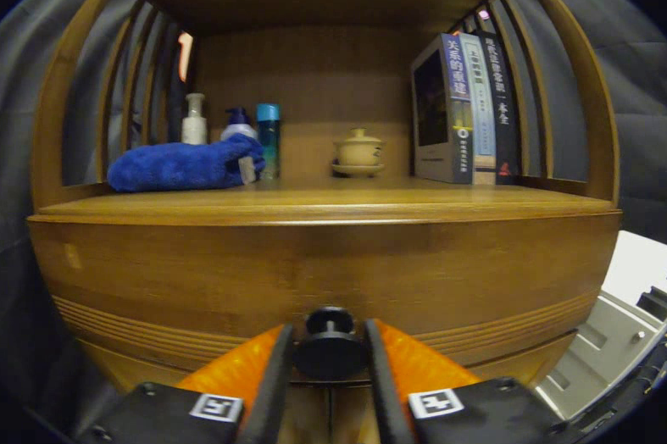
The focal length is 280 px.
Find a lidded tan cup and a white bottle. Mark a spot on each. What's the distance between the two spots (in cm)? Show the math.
Lidded tan cup: pixel (358, 152), depth ~ 42.0 cm
White bottle: pixel (193, 119), depth ~ 44.7 cm
Offset in the image plane ~ 31.4 cm
Depth offset = 44.7 - 42.0 = 2.7 cm
Straight-line distance = sqrt(offset in the image plane**2 + depth offset**2) = sqrt(31.4**2 + 2.7**2) = 31.5 cm
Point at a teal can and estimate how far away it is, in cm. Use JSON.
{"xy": [268, 138], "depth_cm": 45.2}
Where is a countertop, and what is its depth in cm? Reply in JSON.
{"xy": [319, 204], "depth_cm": 16.9}
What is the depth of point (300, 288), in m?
0.159
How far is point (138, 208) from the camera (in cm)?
16.7
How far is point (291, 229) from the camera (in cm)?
15.6
